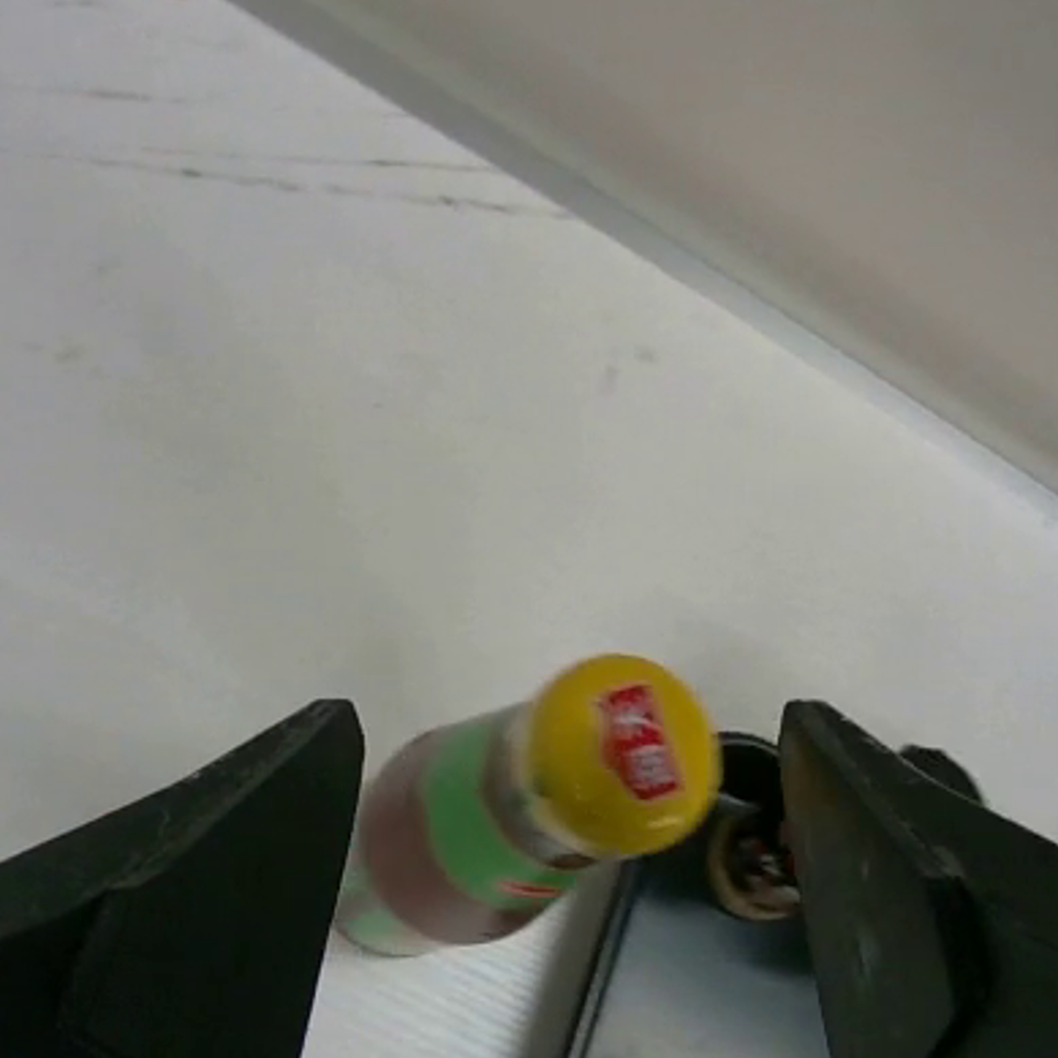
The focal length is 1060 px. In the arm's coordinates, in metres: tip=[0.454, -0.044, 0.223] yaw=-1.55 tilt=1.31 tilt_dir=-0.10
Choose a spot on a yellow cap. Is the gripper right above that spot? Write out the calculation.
Yellow cap: pixel (624, 757)
Where the gripper would land: (428, 823)
Gap right in the image ≈ 0.017 m
Gap up in the image ≈ 0.002 m
Image right, in the arm's axes = (cos(yaw), sin(yaw)) = (cos(-1.55), sin(-1.55)) = (0.021, -1.000)
Image up, in the arm's axes = (-sin(yaw), cos(yaw)) = (1.000, 0.021)
Move = gap right · image right + gap up · image up = 0.017 · (0.021, -1.000) + 0.002 · (1.000, 0.021) = (0.002, -0.017) m
Target = tip + move = (0.454, -0.044) + (0.002, -0.017) = (0.456, -0.061) m
Distance to move = √(0.002² + (-0.017)²) = 0.017 m
Lined up (within 0.02 m)? 0.017 < 0.02, so yes
